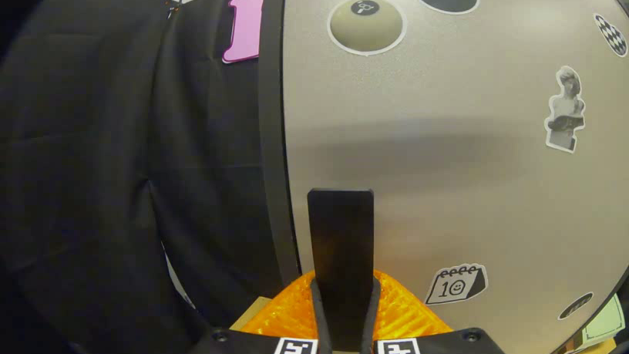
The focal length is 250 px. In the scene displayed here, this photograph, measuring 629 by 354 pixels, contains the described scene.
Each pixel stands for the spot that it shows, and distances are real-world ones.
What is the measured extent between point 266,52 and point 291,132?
58 mm

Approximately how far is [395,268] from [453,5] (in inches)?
7.49

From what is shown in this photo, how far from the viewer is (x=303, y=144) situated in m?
0.14

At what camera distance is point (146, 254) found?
796 mm

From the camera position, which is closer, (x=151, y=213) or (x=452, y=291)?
(x=452, y=291)

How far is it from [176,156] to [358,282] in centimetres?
82.4

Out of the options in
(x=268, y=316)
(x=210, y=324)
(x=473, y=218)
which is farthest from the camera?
(x=210, y=324)

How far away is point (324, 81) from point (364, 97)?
0.02 meters

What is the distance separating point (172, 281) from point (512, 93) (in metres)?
1.19

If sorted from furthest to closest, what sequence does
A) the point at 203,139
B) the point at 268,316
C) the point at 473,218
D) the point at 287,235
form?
the point at 203,139 → the point at 287,235 → the point at 473,218 → the point at 268,316

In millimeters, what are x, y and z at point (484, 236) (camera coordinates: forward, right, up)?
(122, 103, -44)

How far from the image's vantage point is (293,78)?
12.8 centimetres

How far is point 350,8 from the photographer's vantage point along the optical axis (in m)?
0.11

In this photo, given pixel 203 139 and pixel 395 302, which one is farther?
pixel 203 139

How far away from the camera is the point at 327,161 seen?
134 millimetres

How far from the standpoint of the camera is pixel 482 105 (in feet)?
0.35

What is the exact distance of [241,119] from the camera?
0.73 m

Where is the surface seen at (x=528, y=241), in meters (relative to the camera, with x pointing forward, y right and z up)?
(0.114, 0.141, -0.052)

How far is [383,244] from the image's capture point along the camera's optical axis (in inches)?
5.43

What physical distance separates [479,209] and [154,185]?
945mm

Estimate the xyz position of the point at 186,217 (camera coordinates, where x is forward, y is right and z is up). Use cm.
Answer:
(78.4, -46.2, -16.6)

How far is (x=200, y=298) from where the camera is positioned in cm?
86.5
